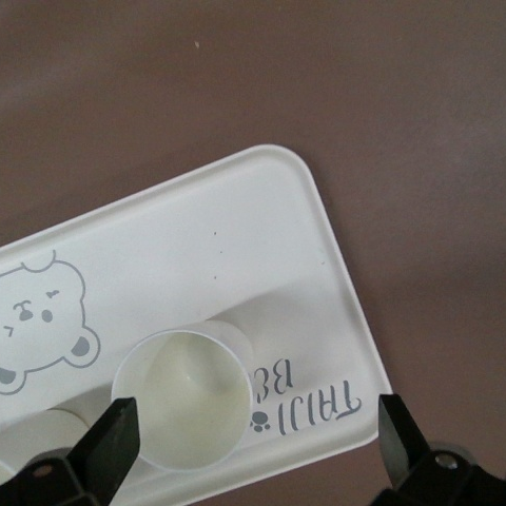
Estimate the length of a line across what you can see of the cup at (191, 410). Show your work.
Real span ≈ 8.5 cm
Opposite edges: (156, 335), (216, 462)
Span in pixels = sqrt((216 - 156)^2 + (462 - 335)^2) = 140 px
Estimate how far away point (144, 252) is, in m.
0.297
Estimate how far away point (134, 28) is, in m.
0.297
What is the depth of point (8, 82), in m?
0.302
